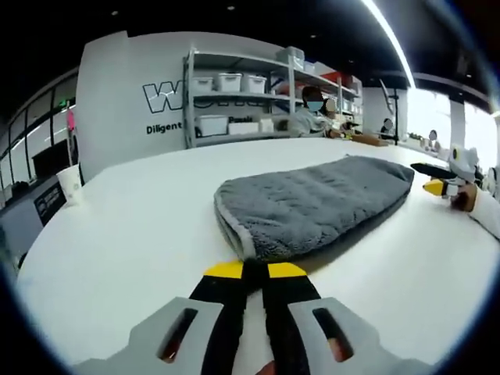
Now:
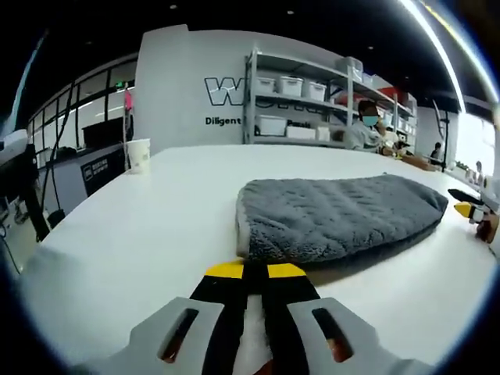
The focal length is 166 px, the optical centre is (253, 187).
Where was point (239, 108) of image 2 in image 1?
[179, 112]
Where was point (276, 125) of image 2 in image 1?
[217, 124]
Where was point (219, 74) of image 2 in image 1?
[157, 79]
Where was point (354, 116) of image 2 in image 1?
[297, 103]
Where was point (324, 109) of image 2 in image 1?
[265, 101]
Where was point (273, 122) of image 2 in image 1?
[215, 121]
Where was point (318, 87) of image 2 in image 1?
[257, 80]
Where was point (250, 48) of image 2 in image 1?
[187, 49]
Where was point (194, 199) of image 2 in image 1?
[116, 232]
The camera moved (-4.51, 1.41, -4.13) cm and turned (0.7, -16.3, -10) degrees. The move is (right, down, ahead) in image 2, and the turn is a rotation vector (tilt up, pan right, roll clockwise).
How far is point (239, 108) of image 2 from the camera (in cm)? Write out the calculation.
In image 1: (179, 112)
Lens distortion: too large to triangulate
Depth by eye ≈ 229.3 cm
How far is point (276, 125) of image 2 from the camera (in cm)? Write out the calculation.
In image 1: (217, 124)
Lens distortion: small
Corrected for the turn = (217, 124) rotated by (-0.7, 16.3, 10) degrees = (276, 126)
Disparity in y = 126 − 125 = 1 px, too small to triangulate
Depth by eye ≈ 212.5 cm
